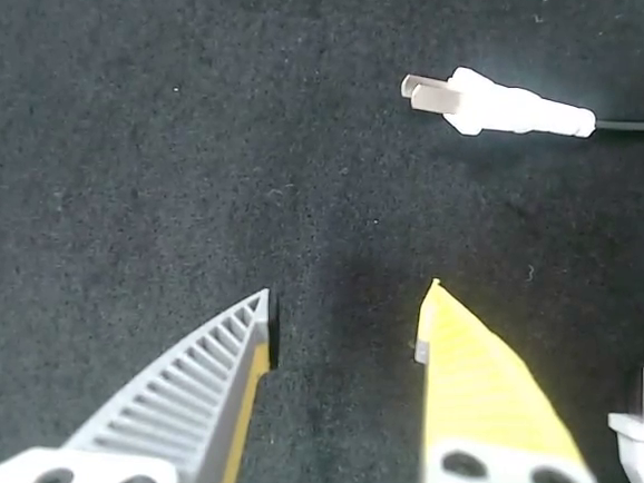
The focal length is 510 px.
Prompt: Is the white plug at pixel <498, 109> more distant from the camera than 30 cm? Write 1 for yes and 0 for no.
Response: 0

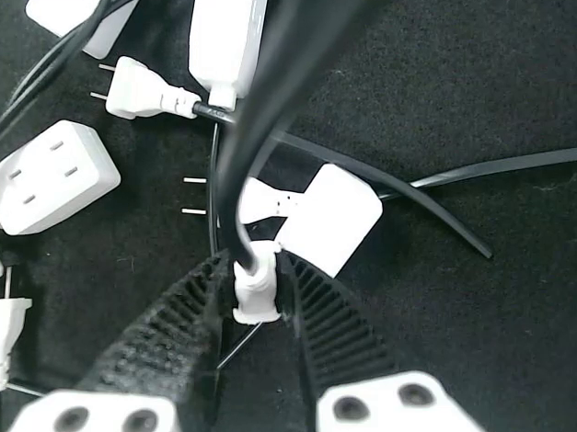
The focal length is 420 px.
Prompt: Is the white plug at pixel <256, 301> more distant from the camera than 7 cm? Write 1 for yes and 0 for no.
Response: 1

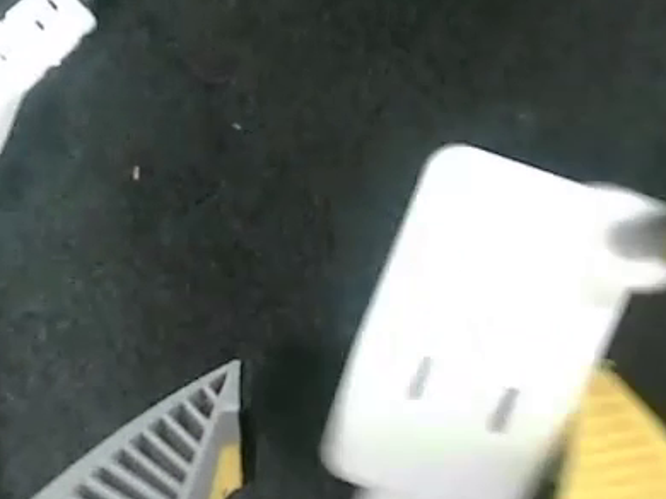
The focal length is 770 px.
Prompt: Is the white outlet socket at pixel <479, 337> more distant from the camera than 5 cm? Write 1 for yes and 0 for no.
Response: 1

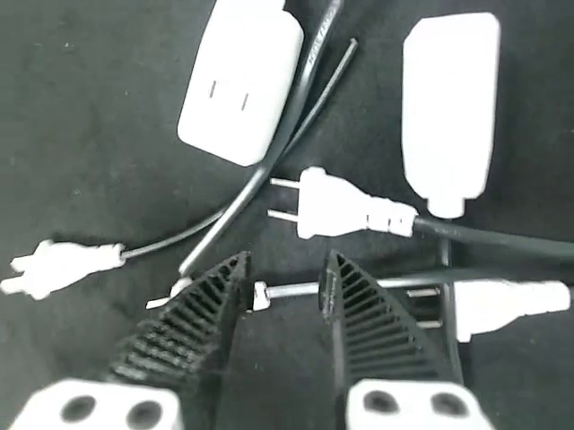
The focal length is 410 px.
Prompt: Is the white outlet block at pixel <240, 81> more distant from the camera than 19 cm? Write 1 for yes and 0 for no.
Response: 0

